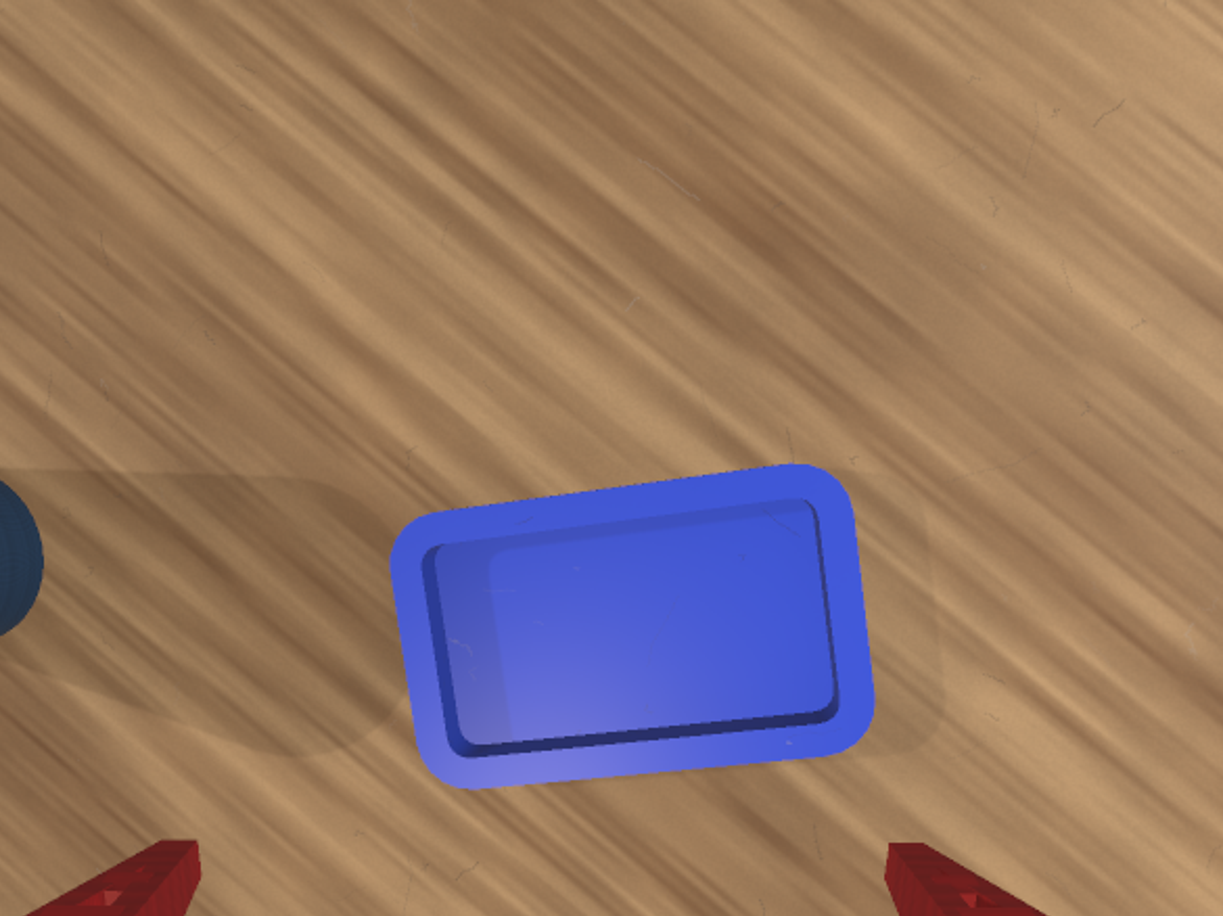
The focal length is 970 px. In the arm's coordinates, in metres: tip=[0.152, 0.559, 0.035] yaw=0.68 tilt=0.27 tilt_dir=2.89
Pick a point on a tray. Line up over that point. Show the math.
Tray: at (636, 628)
Spot straight below the gripper: (634, 651)
Offset right in the picture ≈ -0.001 m
Offset up in the picture ≈ 0.006 m
Picture right, in the arm's axes = (cos(yaw), sin(yaw)) = (cos(0.68), sin(0.68)) = (0.778, 0.629)
Picture up, in the arm's axes = (-sin(yaw), cos(yaw)) = (-0.629, 0.778)
Move = offset right * picture right + offset up * picture up = -0.001 * (0.778, 0.629) + 0.006 * (-0.629, 0.778) = (-0.005, 0.004) m
Goal = tip + move = (0.152, 0.559) + (-0.005, 0.004) = (0.147, 0.563) m
Distance to move = sqrt((-0.005)^2 + 0.004^2) = 0.006 m
Already lined up (within 0.02 m)? 0.006 < 0.02, so yes
